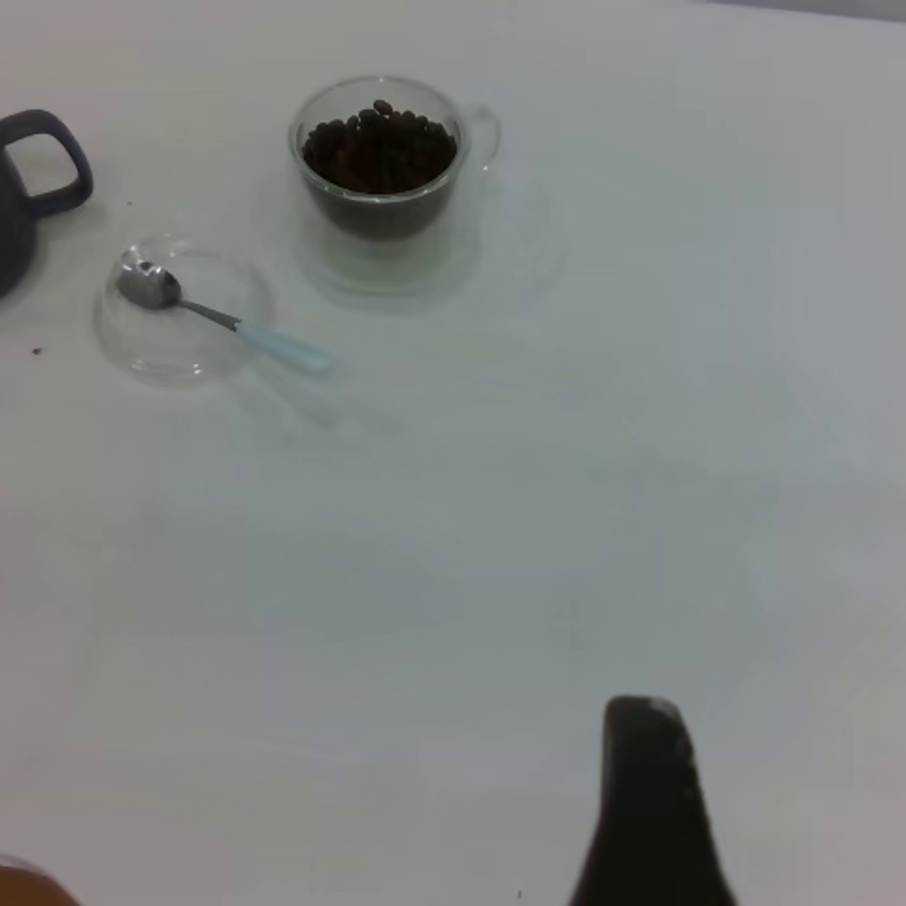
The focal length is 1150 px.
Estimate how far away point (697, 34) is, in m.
0.712
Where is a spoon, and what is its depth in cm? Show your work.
Pixel: (148, 284)
Endpoints: (119, 274), (332, 361)
Size in pixels = sqrt((332 - 119)^2 + (361 - 274)^2) = 230 px
True size: about 12.1 cm
Distance from the camera = focal length * true size / size in pixels = 1150 * 12.1 / 230 = 60.5 cm
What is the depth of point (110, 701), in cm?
47.7
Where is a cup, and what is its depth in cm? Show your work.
Pixel: (361, 216)
Endpoints: (331, 86), (448, 203)
Size in pixels = sqrt((448 - 331)^2 + (203 - 86)^2) = 165 px
True size: about 8.4 cm
Distance from the camera = focal length * true size / size in pixels = 1150 * 8.4 / 165 = 58.5 cm
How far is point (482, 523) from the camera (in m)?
0.526
